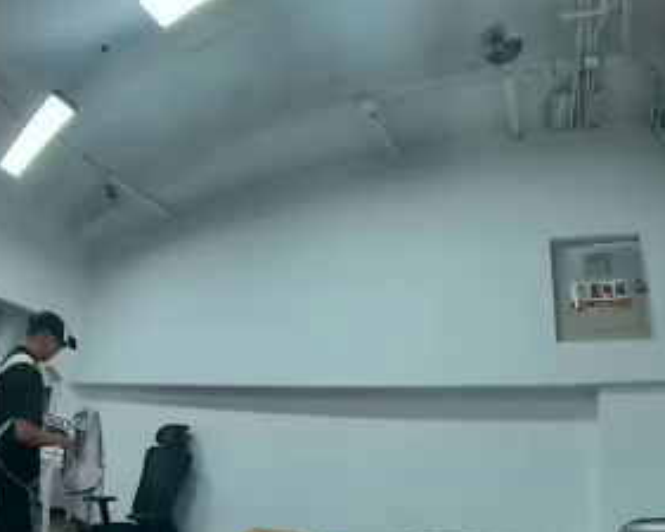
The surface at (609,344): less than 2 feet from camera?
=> no
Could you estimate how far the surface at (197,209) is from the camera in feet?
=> The surface at (197,209) sits about 10.6 feet away.
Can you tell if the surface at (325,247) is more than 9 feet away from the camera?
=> no
